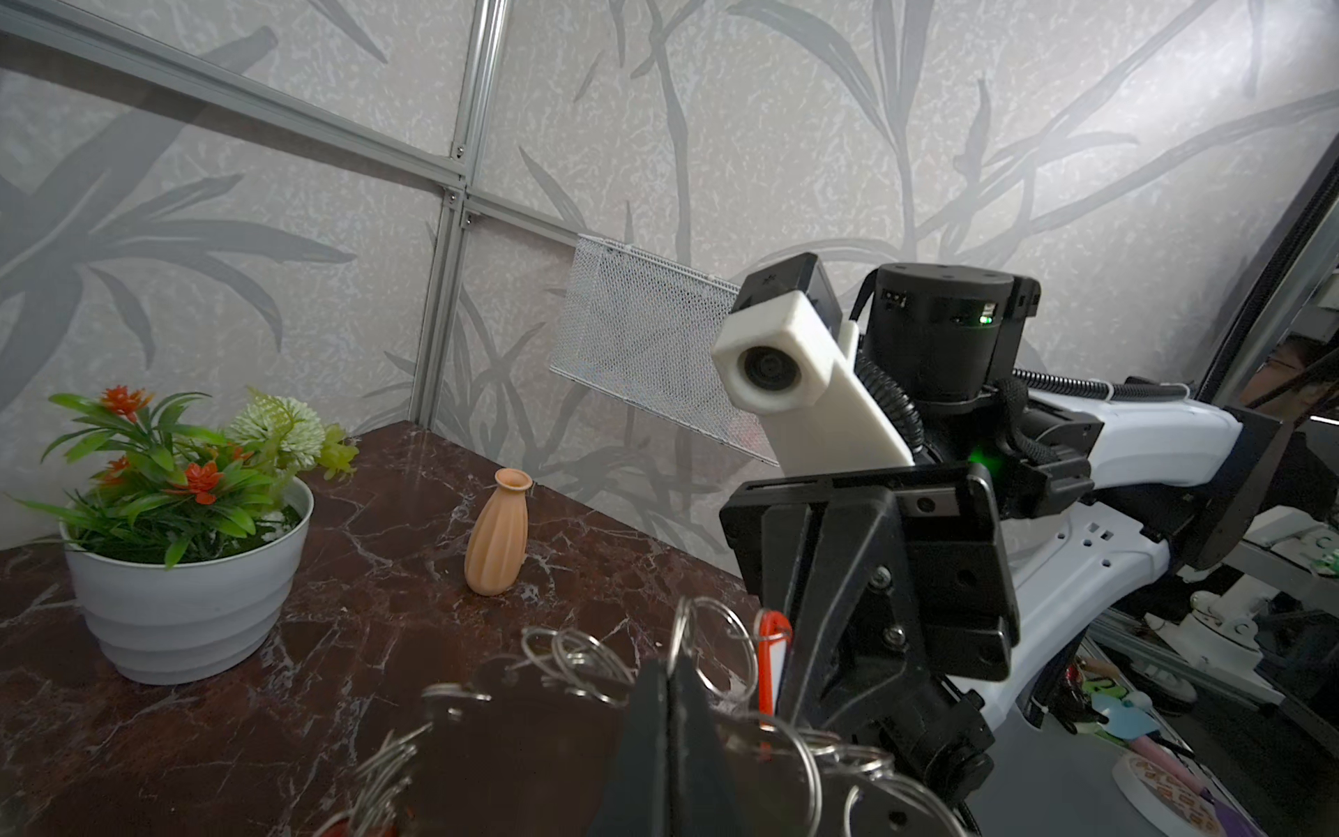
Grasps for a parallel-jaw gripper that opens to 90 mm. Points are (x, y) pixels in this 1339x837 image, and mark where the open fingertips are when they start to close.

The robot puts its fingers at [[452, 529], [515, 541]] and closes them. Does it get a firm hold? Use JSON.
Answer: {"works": false, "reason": "misses"}

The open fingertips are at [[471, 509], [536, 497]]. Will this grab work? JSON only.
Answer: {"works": true}

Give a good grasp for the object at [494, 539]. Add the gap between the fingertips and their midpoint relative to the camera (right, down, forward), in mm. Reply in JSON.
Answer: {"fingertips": [[478, 503], [534, 513]], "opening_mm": 58, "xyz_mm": [-169, 91, 497]}

